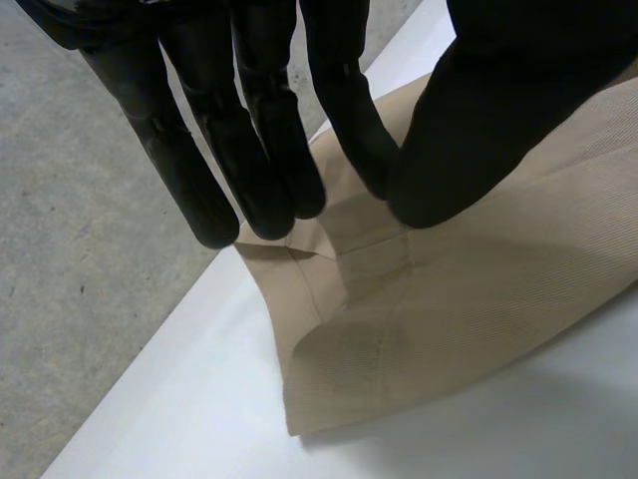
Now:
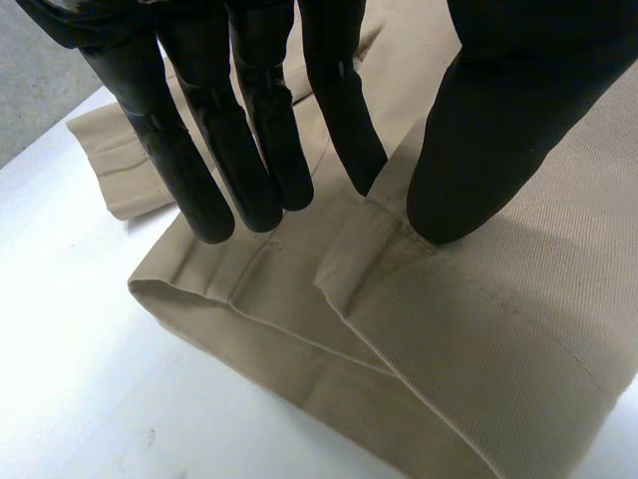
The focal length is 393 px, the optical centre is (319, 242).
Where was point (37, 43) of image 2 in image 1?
[149, 235]
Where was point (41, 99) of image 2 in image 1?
[155, 291]
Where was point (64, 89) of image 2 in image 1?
[176, 274]
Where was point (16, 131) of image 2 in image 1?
[132, 332]
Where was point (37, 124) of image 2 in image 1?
[152, 318]
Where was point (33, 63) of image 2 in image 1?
[146, 256]
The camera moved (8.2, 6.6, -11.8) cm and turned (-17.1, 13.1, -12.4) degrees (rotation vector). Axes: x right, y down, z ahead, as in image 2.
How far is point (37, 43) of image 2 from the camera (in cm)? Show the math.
In image 1: (149, 235)
Lens distortion: small
Without the rotation = (149, 235) rotated by (17.1, -13.1, 12.4) degrees = (32, 46)
Shift in x = 32 − 37 = -5 px, too small to triangulate
Estimated depth ≈ 52.1 cm
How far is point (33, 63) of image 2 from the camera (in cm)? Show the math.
In image 1: (146, 256)
Lens distortion: small
Without the rotation = (146, 256) rotated by (17.1, -13.1, 12.4) degrees = (26, 72)
Shift in y = 72 − 63 = 9 px, too small to triangulate
Estimated depth ≈ 52.4 cm
